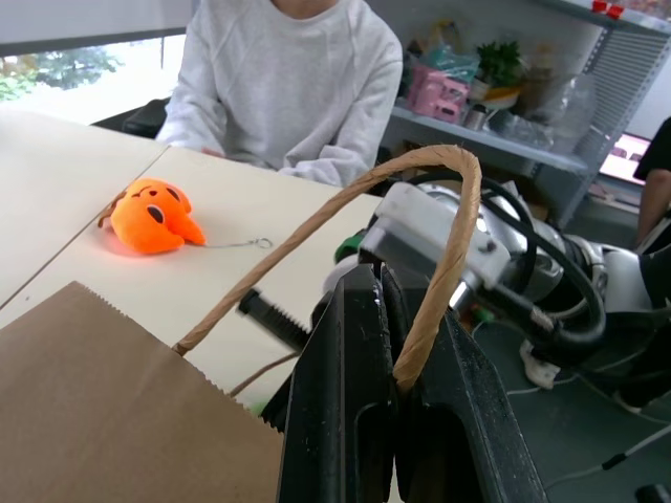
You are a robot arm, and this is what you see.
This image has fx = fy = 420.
**Question:** Exceeds 0.2m in width: the orange plush toy?
**Answer:** No.

